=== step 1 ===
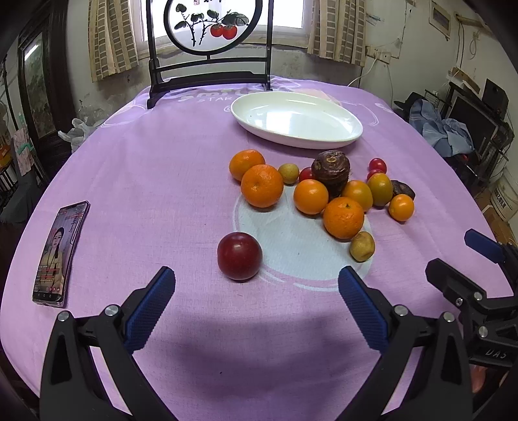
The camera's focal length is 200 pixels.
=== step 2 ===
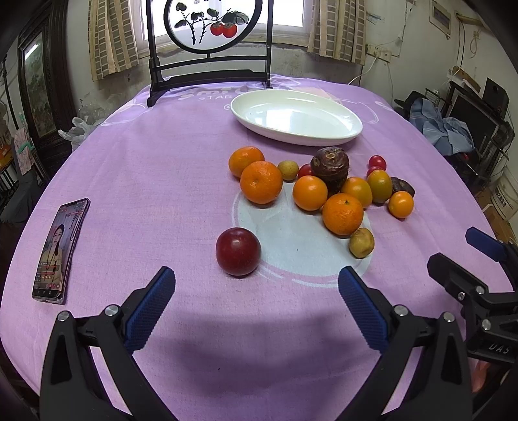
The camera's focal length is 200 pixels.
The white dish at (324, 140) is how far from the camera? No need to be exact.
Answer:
26 cm from the camera.
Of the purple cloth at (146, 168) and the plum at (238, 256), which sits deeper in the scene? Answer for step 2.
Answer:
The purple cloth is further away.
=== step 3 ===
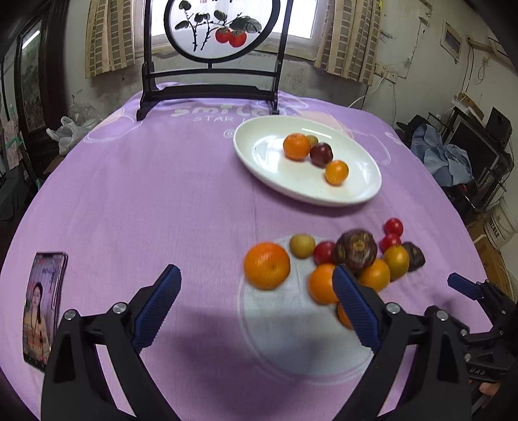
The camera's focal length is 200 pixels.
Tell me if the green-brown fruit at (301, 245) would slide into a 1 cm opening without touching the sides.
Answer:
No
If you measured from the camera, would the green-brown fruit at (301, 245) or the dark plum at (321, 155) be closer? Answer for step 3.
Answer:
The green-brown fruit, it seems.
